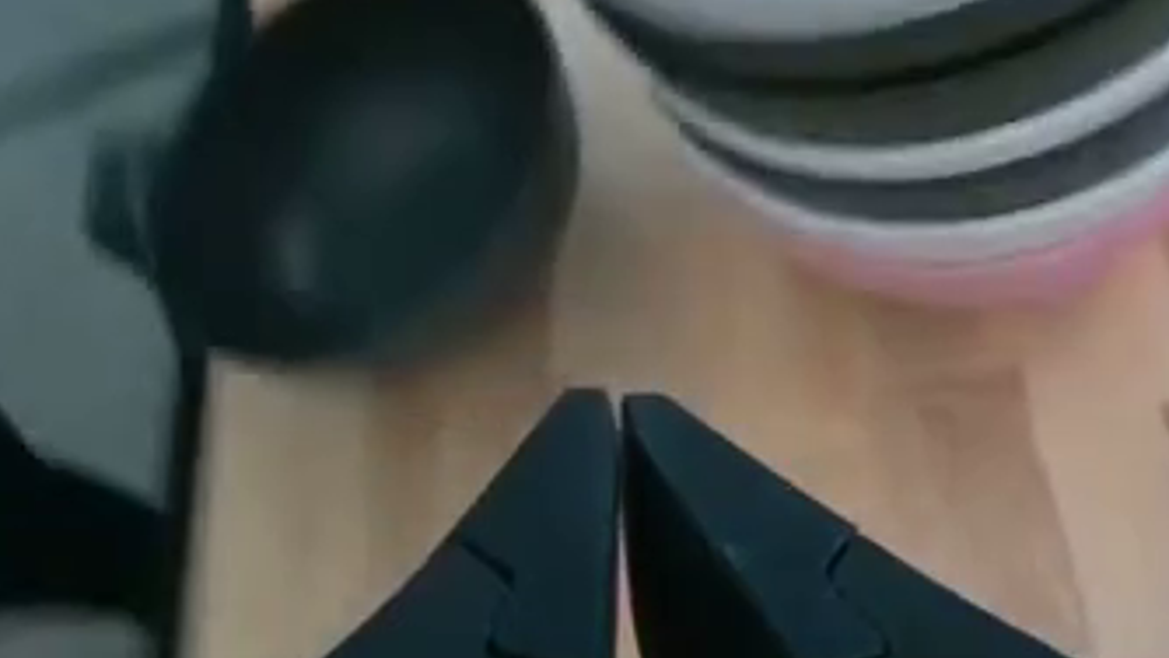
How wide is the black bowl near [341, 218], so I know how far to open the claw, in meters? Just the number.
0.144
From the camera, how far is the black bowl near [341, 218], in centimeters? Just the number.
40.4
